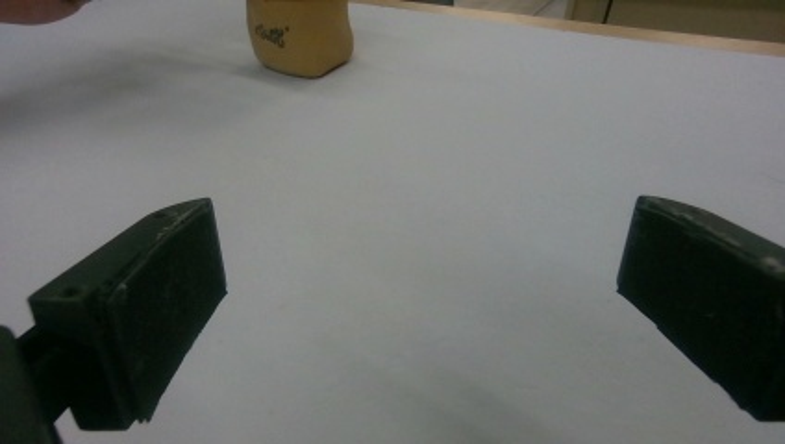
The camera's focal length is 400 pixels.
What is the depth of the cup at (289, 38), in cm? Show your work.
Physical size ≈ 8.1 cm
Endpoints: (250, 38), (352, 38)
Apparent size = 352 − 250 = 102 px
Depth = focal length × physical size / apparent size = 400 × 8.1 / 102 = 31.8 cm
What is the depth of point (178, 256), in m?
0.072
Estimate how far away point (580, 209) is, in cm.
18.8
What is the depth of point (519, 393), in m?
0.130
